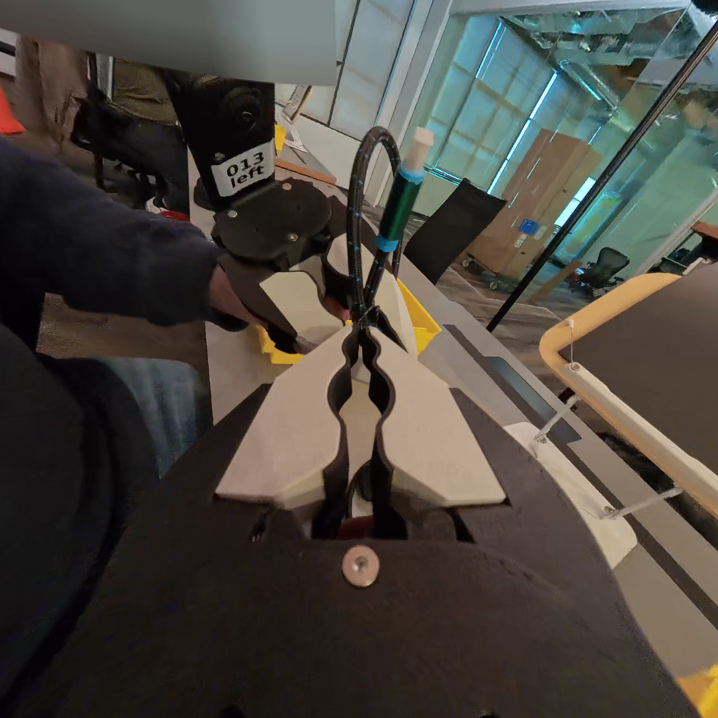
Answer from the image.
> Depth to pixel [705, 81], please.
Looking through the camera, pixel [705, 81] is about 2.810 meters away.
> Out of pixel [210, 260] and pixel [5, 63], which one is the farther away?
In this photo, of pixel [210, 260] and pixel [5, 63], the more distant one is pixel [5, 63].
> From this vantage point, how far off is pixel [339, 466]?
Pixel [339, 466] lies at roughly 0.071 meters from the camera.
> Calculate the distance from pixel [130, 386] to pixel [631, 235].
Measured in 3D, the distance from pixel [130, 386] to pixel [631, 235] is 5.893 meters.
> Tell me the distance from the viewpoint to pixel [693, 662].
The distance from the camera to pixel [693, 662] is 0.348 meters.
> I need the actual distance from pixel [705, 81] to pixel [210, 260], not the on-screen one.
The actual distance between pixel [705, 81] and pixel [210, 260] is close to 4.905 meters.
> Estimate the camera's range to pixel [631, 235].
The distance from the camera to pixel [631, 235] is 4.221 meters.
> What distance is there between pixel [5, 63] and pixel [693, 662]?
Measured point to point, pixel [5, 63] and pixel [693, 662] are 4.690 meters apart.
